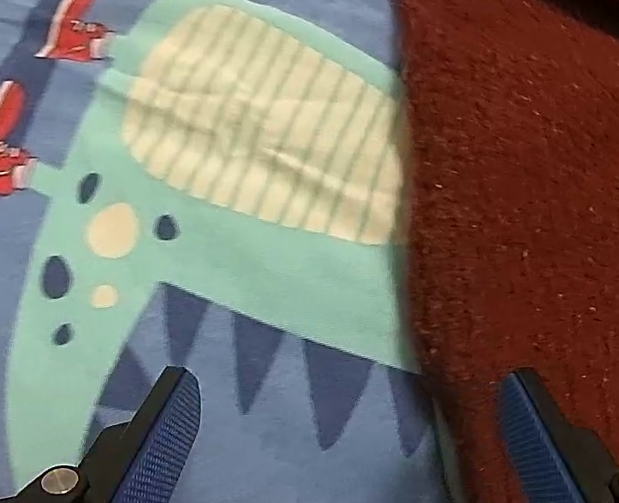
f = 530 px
- Depth estimate for the spot at pixel (x=441, y=79), please. Measure in mm.
- 189 mm.
- Note to self: check how much farther the spot at pixel (x=78, y=49) is from the camera than the spot at pixel (x=11, y=354). Measure in mm.
- 43 mm.
- Which is at a greater distance from the camera, the spot at pixel (x=193, y=57) or the spot at pixel (x=102, y=389)?
- The spot at pixel (x=193, y=57).
- How far back from the lens is the spot at pixel (x=44, y=4) in mm?
- 202 mm.
